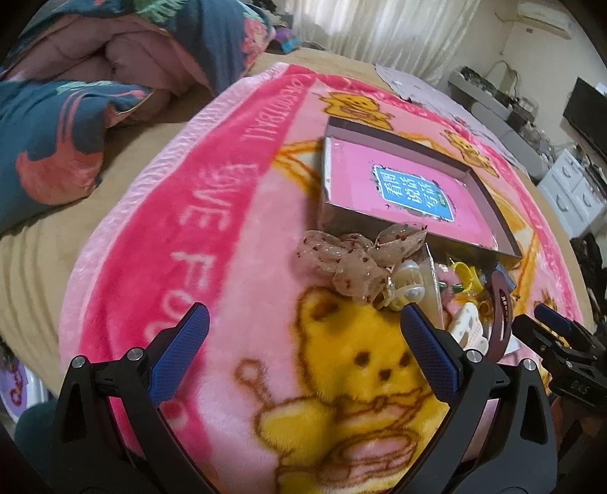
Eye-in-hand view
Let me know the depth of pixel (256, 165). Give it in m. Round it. 0.28 meters.
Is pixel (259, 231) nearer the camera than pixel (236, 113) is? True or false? True.
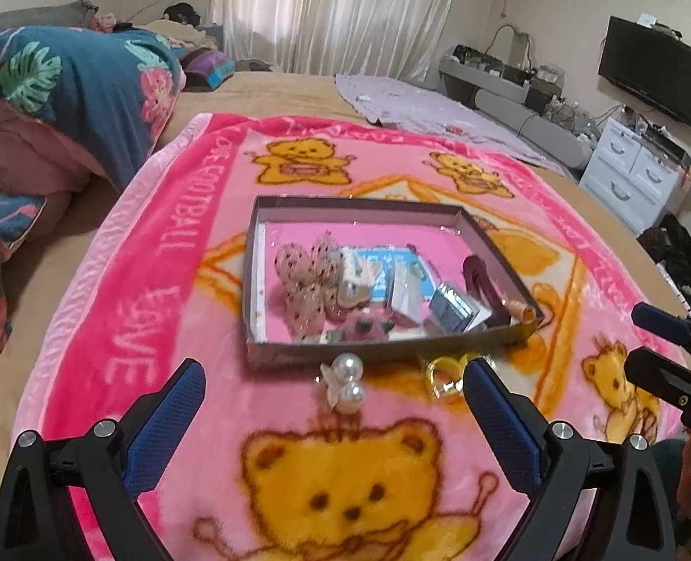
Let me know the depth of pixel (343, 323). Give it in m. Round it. 0.30 meters.
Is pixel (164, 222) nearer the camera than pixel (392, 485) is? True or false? False.
